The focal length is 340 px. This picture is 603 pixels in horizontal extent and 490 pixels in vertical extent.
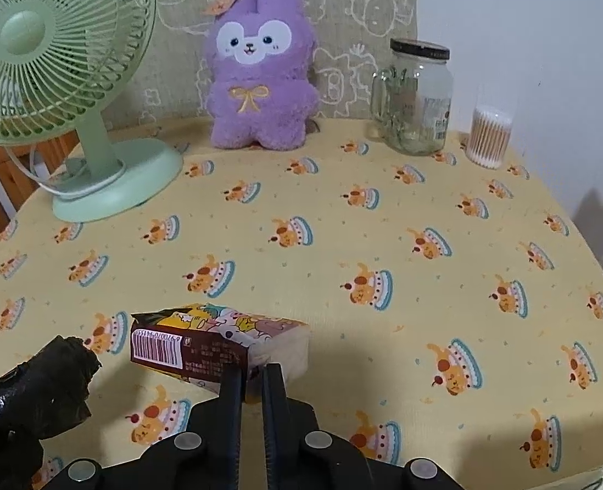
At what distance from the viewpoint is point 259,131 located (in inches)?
15.26

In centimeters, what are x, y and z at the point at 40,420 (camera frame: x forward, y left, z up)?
(8.8, 9.9, -6.5)

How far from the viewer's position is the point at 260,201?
0.319 m

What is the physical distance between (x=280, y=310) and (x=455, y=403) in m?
0.128

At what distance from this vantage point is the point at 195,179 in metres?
0.357

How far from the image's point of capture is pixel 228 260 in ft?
0.847

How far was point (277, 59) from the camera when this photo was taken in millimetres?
347

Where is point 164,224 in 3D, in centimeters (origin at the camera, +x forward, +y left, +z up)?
(29.6, 12.6, 2.1)

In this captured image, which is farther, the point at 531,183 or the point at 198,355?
the point at 531,183

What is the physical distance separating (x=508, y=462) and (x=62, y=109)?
0.407 meters

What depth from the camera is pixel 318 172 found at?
359 mm

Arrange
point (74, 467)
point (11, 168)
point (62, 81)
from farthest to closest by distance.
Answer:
point (11, 168) > point (62, 81) > point (74, 467)

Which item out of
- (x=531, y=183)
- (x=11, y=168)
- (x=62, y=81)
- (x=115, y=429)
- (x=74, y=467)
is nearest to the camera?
(x=74, y=467)

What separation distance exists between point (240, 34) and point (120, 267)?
0.297m

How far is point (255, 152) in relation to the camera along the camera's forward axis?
0.402m

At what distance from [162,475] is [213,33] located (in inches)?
17.60

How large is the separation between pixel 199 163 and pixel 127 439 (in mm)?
317

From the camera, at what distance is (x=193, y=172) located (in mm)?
369

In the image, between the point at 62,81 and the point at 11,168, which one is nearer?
the point at 62,81

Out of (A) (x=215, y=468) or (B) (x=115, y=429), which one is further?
(B) (x=115, y=429)

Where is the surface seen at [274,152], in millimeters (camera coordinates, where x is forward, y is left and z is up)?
(399, 30, 112)

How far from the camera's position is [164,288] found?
235mm

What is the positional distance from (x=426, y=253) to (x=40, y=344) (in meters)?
0.313
